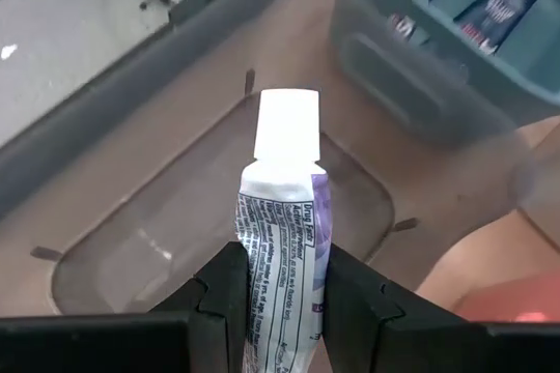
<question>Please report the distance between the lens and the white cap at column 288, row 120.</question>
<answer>0.092 meters.</answer>
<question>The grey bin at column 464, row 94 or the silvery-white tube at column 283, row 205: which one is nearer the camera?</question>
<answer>The silvery-white tube.</answer>
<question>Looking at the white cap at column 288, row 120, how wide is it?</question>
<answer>0.017 meters.</answer>
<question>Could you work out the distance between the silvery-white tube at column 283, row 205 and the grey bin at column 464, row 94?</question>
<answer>0.113 meters.</answer>
